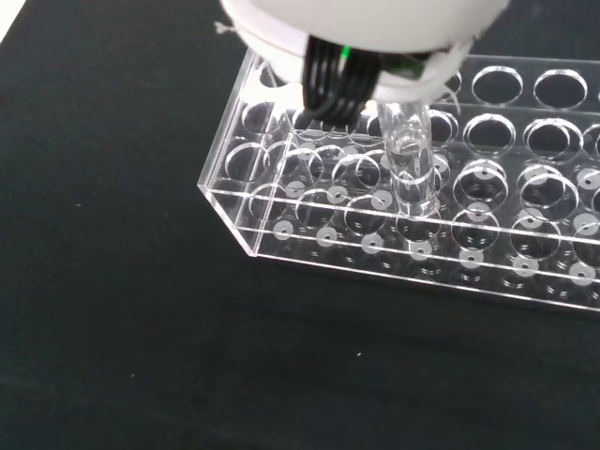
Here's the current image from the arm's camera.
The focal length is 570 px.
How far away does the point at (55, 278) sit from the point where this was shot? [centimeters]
The camera is 32.6 cm from the point at (55, 278).
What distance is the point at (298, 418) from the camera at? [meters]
Estimated at 0.263 m.
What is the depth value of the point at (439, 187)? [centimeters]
It's roughly 28.9 cm from the lens.
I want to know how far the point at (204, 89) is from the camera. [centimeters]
Somewhere near 36.4 cm.
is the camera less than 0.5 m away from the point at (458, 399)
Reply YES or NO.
YES
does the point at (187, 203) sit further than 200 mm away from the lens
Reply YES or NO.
YES
